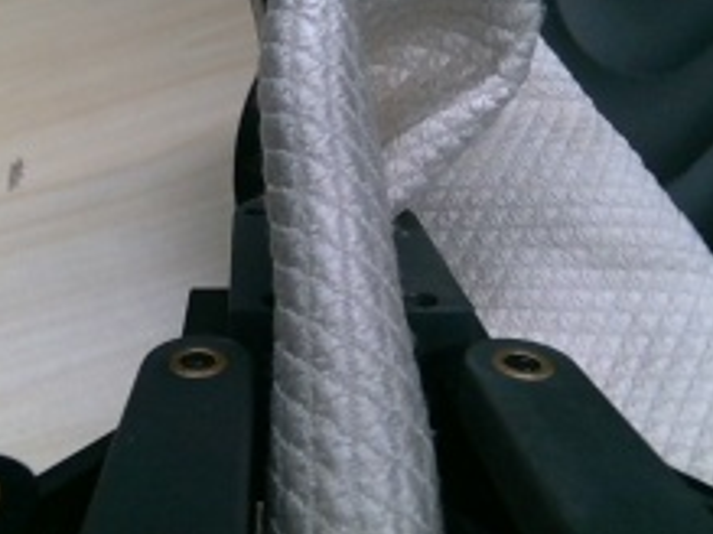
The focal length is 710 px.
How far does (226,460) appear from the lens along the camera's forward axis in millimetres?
60

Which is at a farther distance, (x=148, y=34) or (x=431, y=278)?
(x=148, y=34)

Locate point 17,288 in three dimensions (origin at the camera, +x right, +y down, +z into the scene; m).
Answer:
(-0.131, 0.009, 0.260)

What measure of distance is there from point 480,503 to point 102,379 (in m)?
0.21

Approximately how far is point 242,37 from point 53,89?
92mm

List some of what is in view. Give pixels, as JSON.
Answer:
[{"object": "cloth", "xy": [382, 232]}]

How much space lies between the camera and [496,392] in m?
0.07

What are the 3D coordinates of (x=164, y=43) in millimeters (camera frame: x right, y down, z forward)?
(-91, -106, 320)

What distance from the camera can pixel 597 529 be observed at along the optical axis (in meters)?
0.06

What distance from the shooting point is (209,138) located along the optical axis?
301 millimetres

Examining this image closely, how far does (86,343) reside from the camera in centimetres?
25.4

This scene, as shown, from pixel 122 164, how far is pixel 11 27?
0.10 meters

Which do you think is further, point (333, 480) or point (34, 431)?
point (34, 431)

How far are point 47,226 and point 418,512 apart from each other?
246 mm

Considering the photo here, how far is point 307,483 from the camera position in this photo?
0.226ft

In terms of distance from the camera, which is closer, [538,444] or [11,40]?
[538,444]

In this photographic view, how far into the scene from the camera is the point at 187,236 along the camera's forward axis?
0.916ft

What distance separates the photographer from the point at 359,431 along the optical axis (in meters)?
0.07
